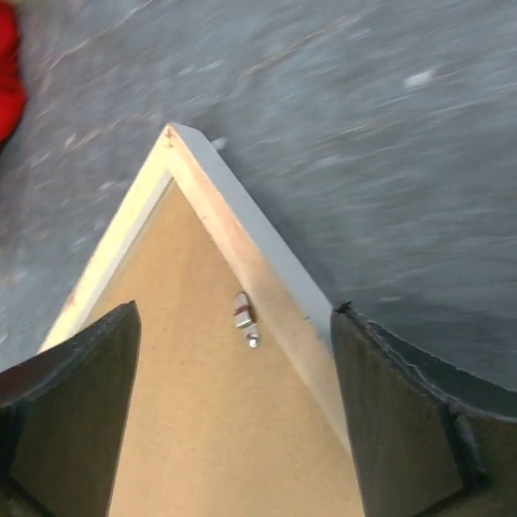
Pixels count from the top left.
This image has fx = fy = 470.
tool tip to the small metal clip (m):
0.042
